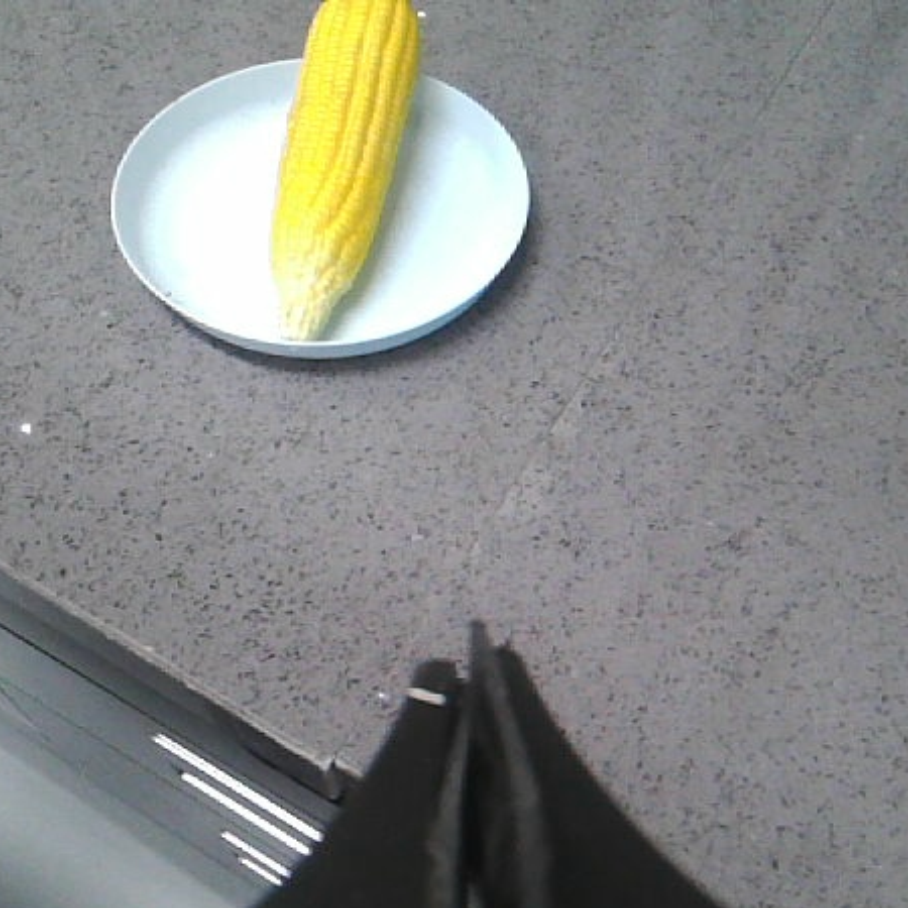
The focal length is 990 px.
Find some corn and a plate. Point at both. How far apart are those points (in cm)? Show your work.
Corn: pixel (356, 85), depth ≈ 42.6 cm
Plate: pixel (194, 182), depth ≈ 45.8 cm
Gap across the image ≈ 8.4 cm
Depth gap = 45.8 − 42.6 = 3.2 cm
Distance = √(gap across the image² + depth gap²) = √(8.4² + 3.2²) = 9.0 cm
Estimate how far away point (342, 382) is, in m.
0.406
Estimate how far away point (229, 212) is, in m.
0.450
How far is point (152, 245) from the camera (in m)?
0.433
